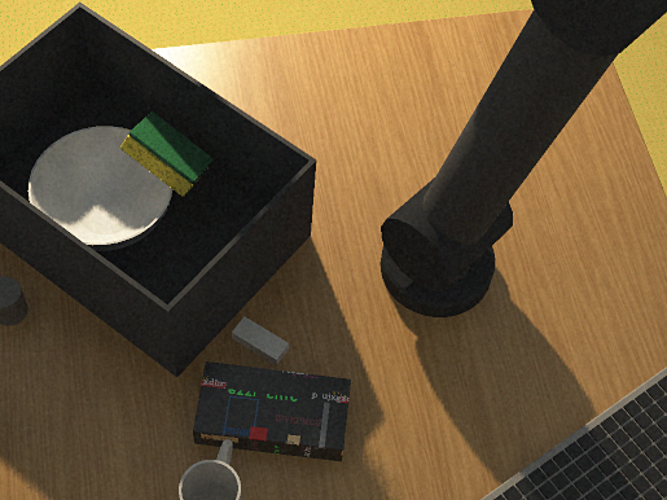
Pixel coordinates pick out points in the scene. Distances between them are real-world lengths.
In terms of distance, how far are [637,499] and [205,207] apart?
648 mm

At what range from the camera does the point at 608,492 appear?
1.349 meters

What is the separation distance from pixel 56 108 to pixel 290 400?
52.6 centimetres

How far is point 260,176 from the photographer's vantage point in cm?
148.5

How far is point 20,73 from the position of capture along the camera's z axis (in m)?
1.454

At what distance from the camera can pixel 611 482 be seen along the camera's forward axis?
1.358 m

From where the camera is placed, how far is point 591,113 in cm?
165.4

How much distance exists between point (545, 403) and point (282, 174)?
425mm

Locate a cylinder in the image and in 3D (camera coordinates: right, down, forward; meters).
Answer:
(5, 301), at (-0.390, 0.061, 1.397)

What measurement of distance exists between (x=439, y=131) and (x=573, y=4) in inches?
27.31

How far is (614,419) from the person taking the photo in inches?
55.11

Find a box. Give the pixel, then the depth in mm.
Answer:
[272, 411], 1355 mm

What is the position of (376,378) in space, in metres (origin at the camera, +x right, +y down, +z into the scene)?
(0.052, 0.157, 1.425)

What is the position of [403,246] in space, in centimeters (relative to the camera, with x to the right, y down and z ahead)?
(8.4, -0.4, 140.1)

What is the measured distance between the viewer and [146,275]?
58.13 inches

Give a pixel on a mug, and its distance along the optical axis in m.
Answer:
(211, 496), 1.334 m

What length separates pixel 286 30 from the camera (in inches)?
115.24
